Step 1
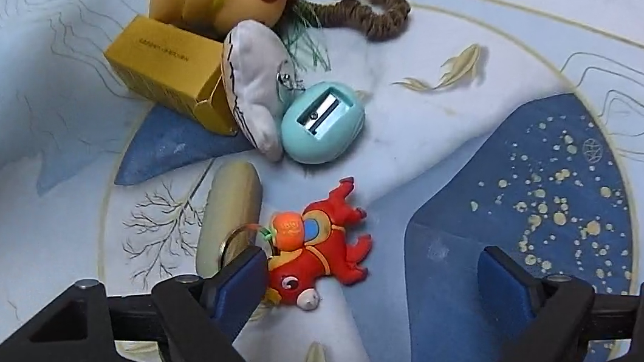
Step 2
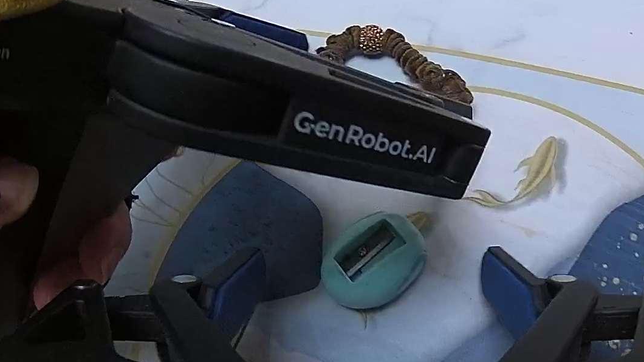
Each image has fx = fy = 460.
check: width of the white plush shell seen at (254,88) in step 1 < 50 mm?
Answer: yes
